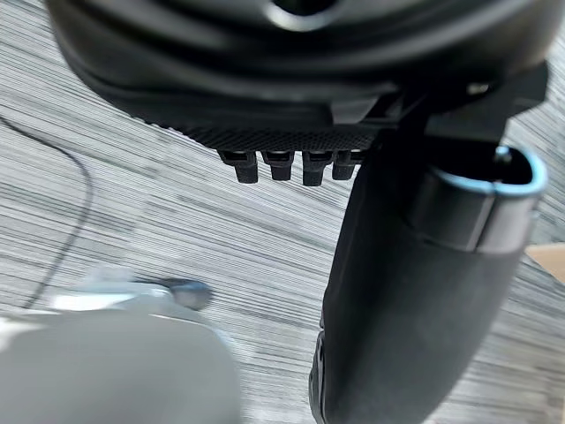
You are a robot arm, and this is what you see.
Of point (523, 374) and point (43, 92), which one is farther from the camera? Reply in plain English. Probably point (523, 374).
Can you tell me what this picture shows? It shows a close-up of black equipment with a row of small dark tabs and a thick black cylindrical part, above a grey streaked surface with a blurry pale rounded object at the lower left and a thin dark cable on the left.
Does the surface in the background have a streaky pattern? Yes, it is covered in fine grey and whitish streaks.
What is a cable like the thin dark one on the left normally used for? A cable like that is normally used to carry power or data between devices.
